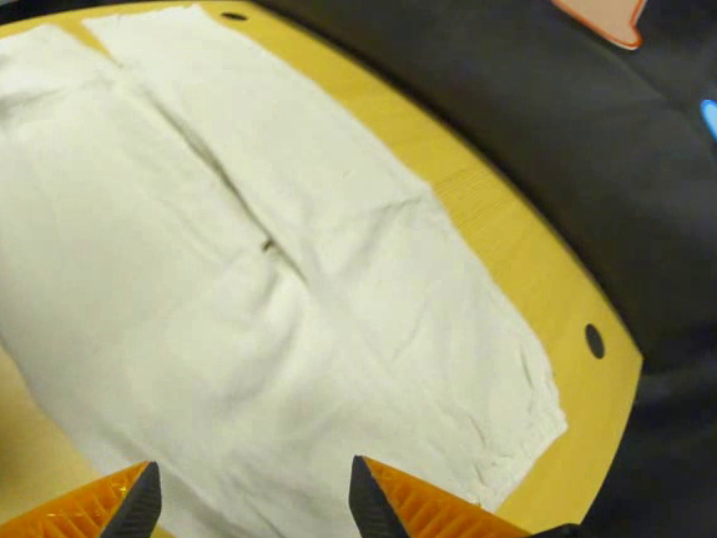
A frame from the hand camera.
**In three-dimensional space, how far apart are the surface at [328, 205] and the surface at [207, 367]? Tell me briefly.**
19.3 cm or so.

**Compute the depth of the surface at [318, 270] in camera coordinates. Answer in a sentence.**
Its depth is about 30.2 cm.

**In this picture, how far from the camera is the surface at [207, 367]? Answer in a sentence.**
It's about 22.3 cm away.

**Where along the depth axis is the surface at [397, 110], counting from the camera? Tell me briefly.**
Roughly 52.7 cm from the viewpoint.

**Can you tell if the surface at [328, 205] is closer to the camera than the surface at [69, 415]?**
Nope.

